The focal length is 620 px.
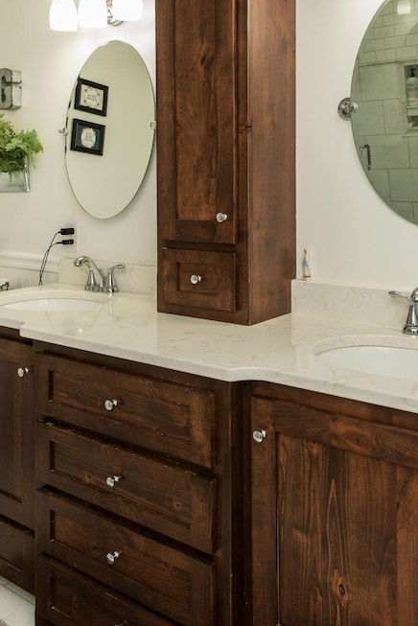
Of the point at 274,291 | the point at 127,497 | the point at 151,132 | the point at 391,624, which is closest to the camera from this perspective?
the point at 391,624

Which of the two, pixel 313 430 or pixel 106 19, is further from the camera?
pixel 106 19

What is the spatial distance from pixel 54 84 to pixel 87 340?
1.59 metres

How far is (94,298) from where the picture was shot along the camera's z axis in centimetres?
247

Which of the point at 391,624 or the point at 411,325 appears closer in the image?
the point at 391,624

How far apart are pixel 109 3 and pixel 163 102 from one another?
30.9 inches

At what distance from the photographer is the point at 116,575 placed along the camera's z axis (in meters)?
1.70

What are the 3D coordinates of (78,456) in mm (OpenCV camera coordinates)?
(-359, 393, 1758)

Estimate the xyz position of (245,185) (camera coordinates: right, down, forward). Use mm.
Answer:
(110, -380, 1817)

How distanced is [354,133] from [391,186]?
0.69 ft

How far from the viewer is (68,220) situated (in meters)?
2.80

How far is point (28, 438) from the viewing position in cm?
196

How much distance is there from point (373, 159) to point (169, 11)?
2.64 ft

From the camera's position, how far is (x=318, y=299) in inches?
78.0

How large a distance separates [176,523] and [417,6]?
1550 millimetres

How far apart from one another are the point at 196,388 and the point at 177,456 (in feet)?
0.60

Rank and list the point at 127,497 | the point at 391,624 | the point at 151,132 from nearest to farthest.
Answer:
the point at 391,624, the point at 127,497, the point at 151,132

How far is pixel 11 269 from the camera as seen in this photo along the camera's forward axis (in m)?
3.08

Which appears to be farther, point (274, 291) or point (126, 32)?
point (126, 32)

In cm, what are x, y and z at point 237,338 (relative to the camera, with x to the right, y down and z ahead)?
(8, 7, 170)

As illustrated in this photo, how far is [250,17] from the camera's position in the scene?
1.74 meters

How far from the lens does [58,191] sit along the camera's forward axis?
9.27ft

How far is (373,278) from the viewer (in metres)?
1.90
